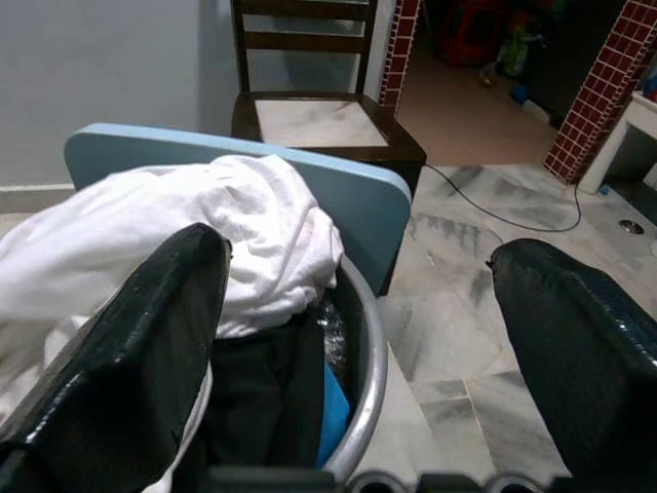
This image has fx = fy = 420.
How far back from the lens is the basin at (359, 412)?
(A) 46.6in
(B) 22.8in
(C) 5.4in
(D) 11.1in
D
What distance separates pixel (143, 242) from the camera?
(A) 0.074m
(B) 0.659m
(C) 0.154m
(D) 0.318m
D
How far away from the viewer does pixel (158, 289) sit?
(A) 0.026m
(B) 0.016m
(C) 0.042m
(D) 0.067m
D
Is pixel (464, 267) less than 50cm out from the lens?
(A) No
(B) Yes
A
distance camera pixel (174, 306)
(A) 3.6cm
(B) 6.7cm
B
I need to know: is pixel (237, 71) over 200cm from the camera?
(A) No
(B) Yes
A
